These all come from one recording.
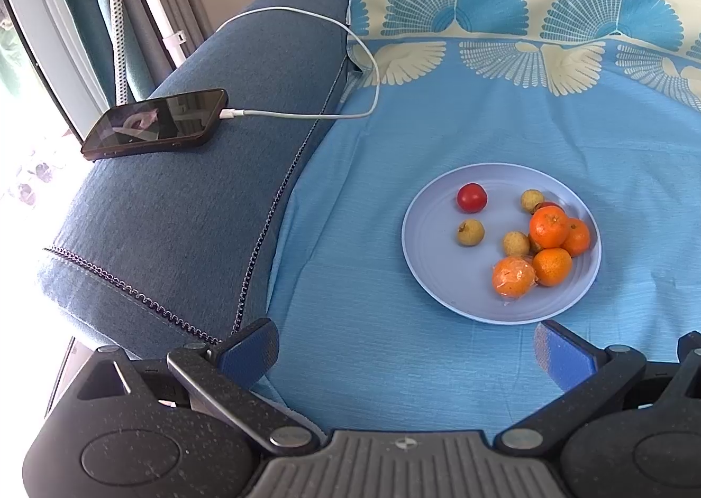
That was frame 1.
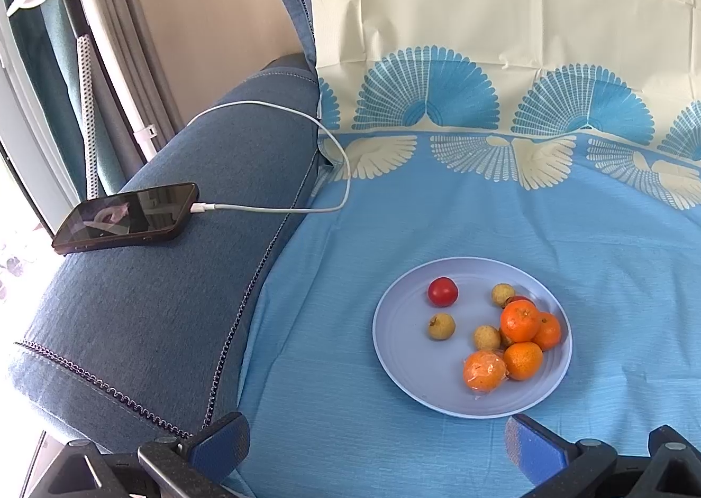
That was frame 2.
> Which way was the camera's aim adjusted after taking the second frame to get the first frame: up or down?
down
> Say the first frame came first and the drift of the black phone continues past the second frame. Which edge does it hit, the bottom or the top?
the bottom
